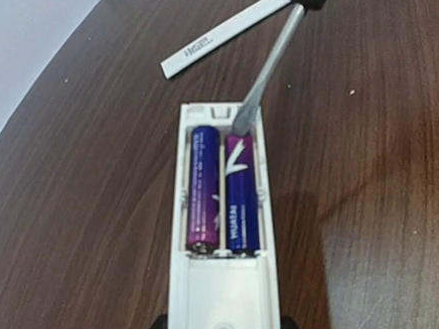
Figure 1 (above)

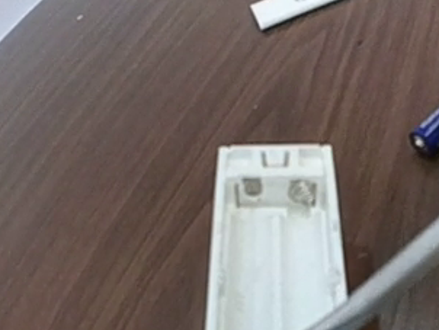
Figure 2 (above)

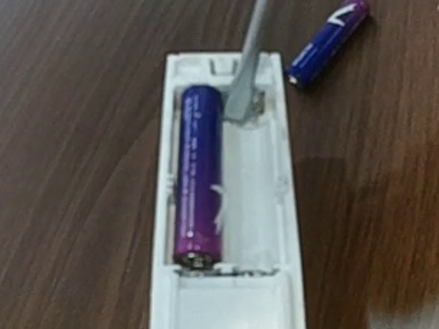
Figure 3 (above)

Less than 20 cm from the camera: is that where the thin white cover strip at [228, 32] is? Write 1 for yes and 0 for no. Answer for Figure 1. 0
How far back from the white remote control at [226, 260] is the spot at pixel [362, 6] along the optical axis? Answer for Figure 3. 7 cm
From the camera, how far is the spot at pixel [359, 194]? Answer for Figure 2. 16 cm
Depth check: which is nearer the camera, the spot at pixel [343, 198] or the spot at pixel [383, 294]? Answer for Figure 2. The spot at pixel [383, 294]
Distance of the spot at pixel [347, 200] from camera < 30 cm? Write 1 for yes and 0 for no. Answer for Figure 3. 1
